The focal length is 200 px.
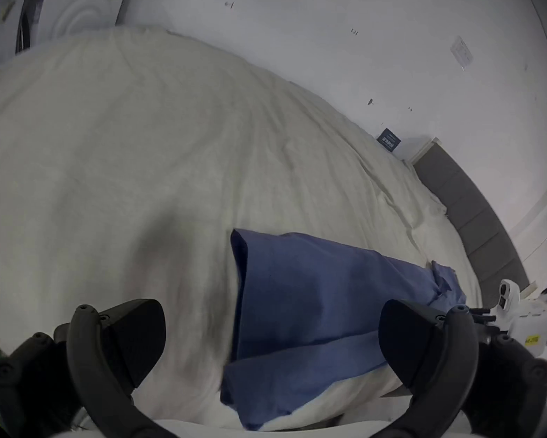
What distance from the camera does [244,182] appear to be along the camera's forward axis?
0.771ft

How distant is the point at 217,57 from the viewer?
0.557 metres

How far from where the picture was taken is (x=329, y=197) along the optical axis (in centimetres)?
32.1

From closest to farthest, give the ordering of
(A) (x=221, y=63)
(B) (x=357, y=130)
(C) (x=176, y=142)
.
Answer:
(C) (x=176, y=142)
(A) (x=221, y=63)
(B) (x=357, y=130)

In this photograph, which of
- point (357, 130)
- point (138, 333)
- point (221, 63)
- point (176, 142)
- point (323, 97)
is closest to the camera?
point (138, 333)

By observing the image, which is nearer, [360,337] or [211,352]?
[211,352]

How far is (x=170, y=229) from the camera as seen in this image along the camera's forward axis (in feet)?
0.516

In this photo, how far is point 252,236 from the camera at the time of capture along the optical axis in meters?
0.180

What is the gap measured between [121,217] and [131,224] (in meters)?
0.012

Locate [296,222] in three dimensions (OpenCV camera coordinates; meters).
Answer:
(0.028, 0.005, 0.243)

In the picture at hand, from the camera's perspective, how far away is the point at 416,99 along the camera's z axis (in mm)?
920

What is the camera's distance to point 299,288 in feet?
0.574

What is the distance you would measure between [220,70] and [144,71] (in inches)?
10.17

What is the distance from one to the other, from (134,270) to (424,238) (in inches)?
26.55

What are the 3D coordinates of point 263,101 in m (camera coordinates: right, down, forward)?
(-0.023, -0.287, 0.433)

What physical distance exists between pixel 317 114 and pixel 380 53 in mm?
735

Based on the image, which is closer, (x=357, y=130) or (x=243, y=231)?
(x=243, y=231)

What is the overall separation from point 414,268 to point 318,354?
0.282 m

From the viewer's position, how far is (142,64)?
0.920 ft

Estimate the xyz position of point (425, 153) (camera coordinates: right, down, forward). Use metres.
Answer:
(1.108, -0.452, 1.116)

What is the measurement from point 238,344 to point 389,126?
1.452 m

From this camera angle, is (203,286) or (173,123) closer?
(203,286)

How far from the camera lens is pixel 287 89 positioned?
677 mm
